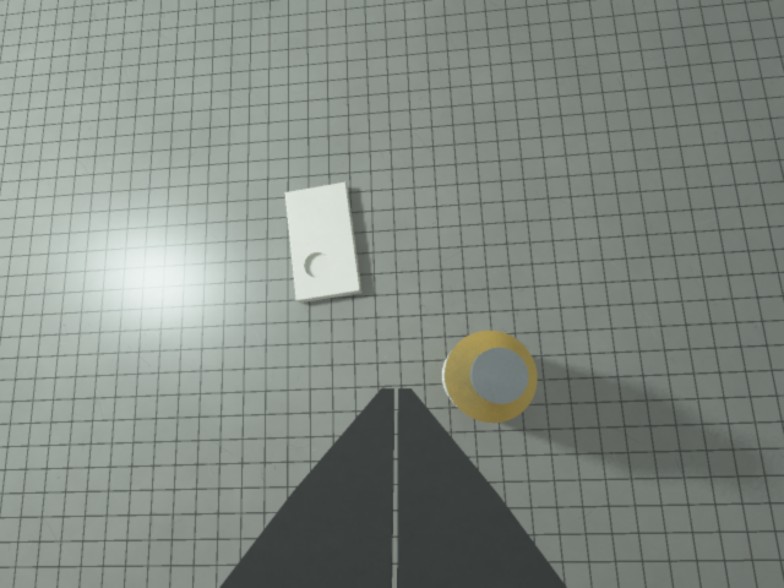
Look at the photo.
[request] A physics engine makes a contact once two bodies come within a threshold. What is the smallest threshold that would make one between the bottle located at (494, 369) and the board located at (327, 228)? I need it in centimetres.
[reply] 9
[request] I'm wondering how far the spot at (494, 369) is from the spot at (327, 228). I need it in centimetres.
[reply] 21
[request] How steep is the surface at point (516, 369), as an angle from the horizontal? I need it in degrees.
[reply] 0
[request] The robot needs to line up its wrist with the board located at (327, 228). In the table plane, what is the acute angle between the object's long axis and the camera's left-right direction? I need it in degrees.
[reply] 82
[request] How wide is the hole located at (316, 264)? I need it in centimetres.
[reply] 2
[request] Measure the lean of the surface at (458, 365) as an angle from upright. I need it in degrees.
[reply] 31
